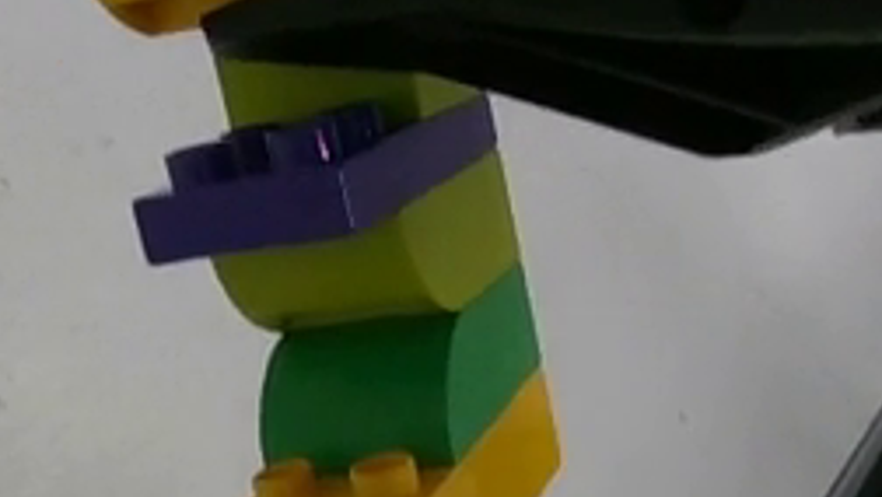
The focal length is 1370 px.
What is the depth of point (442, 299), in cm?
20.2
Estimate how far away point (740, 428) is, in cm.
53.5
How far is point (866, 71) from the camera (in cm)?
15.4
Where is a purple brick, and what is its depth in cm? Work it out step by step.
Pixel: (334, 176)
Edges: (303, 123), (329, 235)
Size in pixels = √((329 - 303)² + (235 - 123)²) = 115 px
Physical size ≈ 1.5 cm
Distance from the camera = focal length × physical size / size in pixels = 1370 × 1.5 / 115 = 17.9 cm
